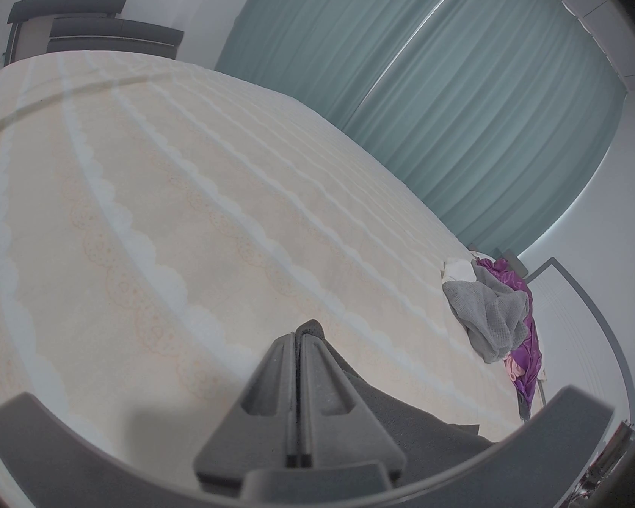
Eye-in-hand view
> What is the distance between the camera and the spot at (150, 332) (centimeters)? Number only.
6.7
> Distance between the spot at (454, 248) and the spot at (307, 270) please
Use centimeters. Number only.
77.0
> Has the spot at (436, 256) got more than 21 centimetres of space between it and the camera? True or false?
True.
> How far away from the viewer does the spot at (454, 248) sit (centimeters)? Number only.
69.4
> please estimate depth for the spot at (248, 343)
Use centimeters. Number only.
9.3
